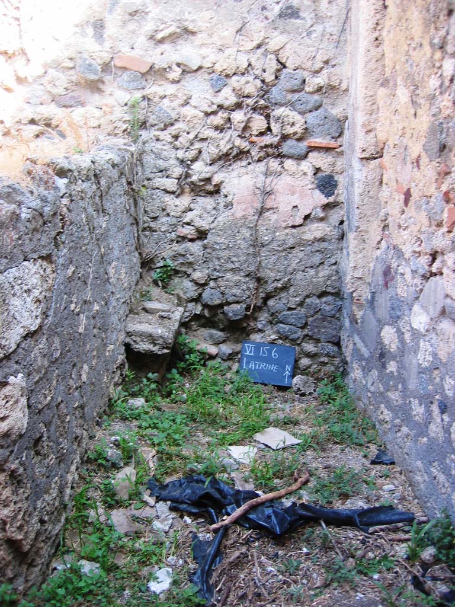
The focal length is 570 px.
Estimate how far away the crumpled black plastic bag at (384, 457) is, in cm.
267.8
